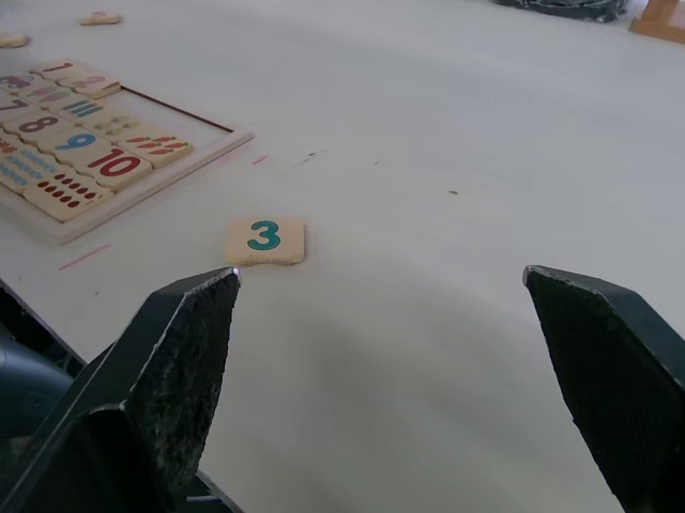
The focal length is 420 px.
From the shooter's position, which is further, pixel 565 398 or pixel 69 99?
pixel 69 99

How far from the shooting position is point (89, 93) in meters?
0.290

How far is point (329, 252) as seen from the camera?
0.622 ft

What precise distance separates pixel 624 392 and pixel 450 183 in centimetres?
17.8

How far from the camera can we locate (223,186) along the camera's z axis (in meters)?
0.224

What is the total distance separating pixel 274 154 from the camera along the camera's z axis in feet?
0.817

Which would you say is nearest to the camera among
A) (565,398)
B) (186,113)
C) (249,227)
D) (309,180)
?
(565,398)

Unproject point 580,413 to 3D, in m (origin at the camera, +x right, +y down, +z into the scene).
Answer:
(0.045, 0.030, 0.079)

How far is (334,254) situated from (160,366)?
12.9 cm

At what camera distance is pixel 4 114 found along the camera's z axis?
262 millimetres

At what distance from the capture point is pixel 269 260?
0.182 metres

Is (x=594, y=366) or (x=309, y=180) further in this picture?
(x=309, y=180)

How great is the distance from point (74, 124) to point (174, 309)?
0.250 meters

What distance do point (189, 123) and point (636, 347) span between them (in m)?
0.271

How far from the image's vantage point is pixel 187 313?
0.237 feet

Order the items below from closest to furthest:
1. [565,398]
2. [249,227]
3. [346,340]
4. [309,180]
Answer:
[565,398]
[346,340]
[249,227]
[309,180]

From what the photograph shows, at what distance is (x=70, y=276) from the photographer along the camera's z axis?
174 mm

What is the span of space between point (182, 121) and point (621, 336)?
0.272 m

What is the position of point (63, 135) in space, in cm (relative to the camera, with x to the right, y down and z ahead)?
(-16.6, -7.0, 24.6)

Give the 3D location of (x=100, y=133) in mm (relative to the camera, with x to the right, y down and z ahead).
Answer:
(-146, -72, 249)

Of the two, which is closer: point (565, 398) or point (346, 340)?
point (565, 398)

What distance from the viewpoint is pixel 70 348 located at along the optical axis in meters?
0.151

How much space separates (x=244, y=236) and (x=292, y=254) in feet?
0.086
